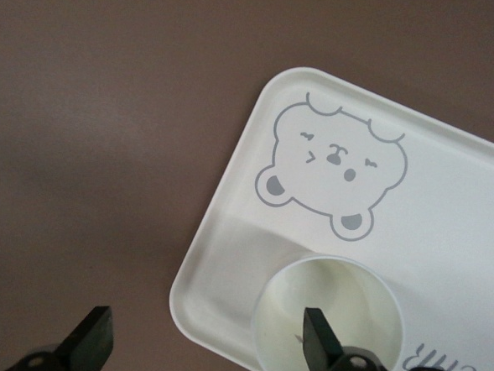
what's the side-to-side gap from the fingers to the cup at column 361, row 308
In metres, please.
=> 0.102 m right
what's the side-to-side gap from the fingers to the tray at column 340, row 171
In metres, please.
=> 0.094 m right
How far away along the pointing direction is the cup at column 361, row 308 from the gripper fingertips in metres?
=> roughly 0.057 m
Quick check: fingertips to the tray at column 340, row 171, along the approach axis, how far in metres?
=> roughly 0.085 m
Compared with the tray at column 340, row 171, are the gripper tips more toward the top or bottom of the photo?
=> bottom
